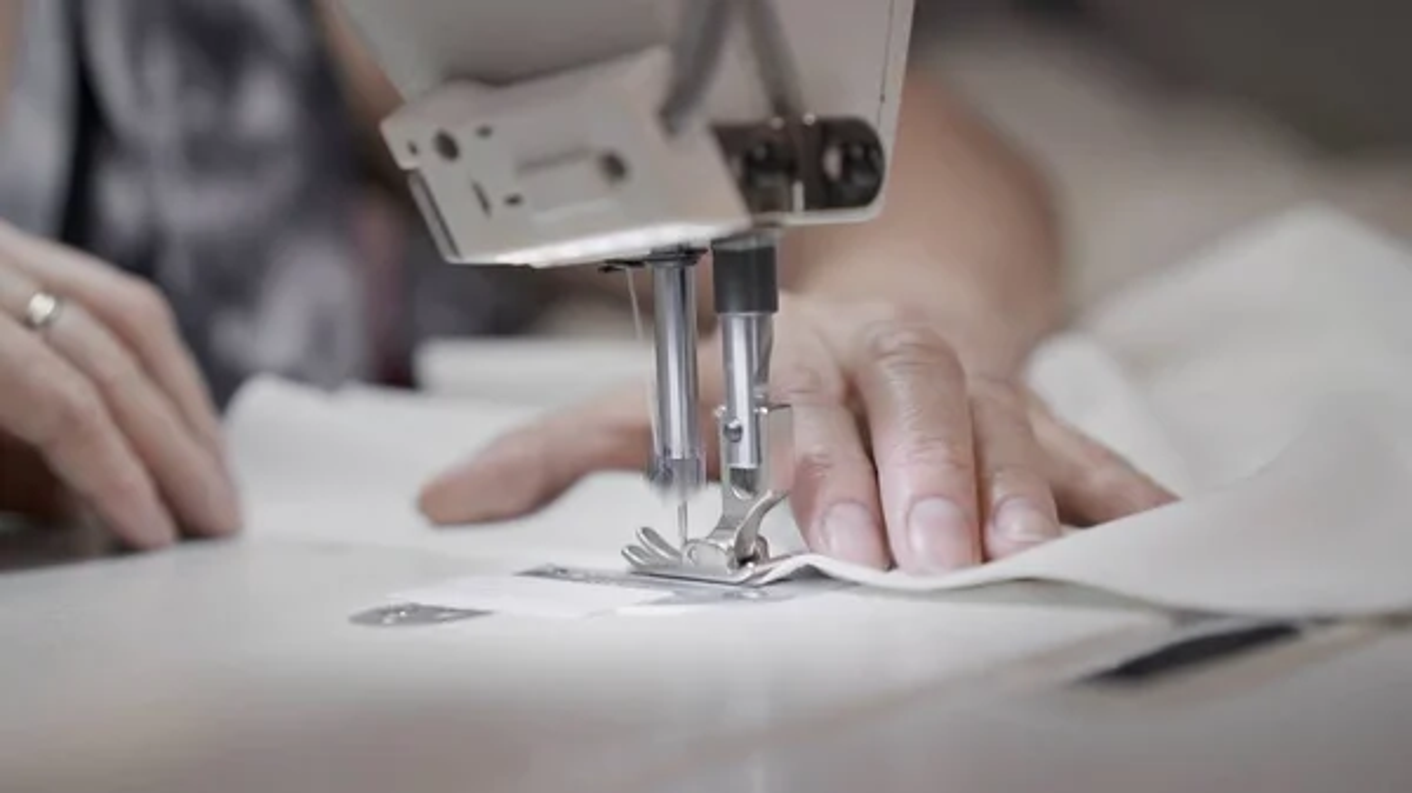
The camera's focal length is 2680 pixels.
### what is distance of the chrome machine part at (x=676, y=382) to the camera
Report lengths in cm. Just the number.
42.8

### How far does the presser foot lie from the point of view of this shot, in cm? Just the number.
42.7

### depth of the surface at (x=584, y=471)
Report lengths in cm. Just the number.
52.2

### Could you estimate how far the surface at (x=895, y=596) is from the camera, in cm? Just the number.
42.3

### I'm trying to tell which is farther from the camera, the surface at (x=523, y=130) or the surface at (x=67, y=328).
surface at (x=67, y=328)

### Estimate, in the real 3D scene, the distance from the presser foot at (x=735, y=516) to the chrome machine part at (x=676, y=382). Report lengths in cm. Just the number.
2.3

